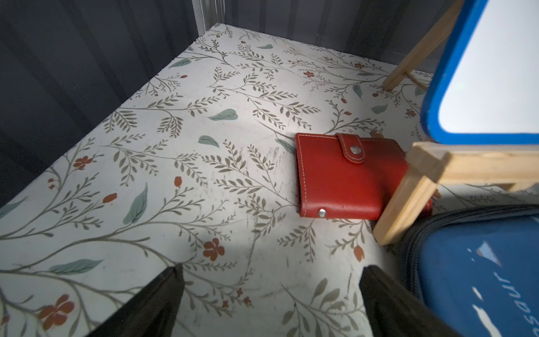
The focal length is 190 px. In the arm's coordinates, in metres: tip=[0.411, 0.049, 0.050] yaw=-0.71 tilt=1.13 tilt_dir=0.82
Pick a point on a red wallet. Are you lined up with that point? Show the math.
Red wallet: at (347, 177)
Spot straight below the gripper: (265, 287)
Offset right in the picture ≈ 0.067 m
Offset up in the picture ≈ 0.071 m
Picture right, in the arm's axes = (cos(yaw), sin(yaw)) = (cos(-0.71), sin(-0.71)) = (0.758, -0.652)
Picture up, in the arm's axes = (-sin(yaw), cos(yaw)) = (0.652, 0.758)
Move = offset right × picture right + offset up × picture up = 0.067 × (0.758, -0.652) + 0.071 × (0.652, 0.758) = (0.097, 0.010) m
New position = tip + move = (0.411, 0.049) + (0.097, 0.010) = (0.508, 0.059) m
Distance to move = √(0.097² + 0.010²) = 0.098 m
Lined up (within 0.02 m)? 0.098 ≥ 0.02, so no
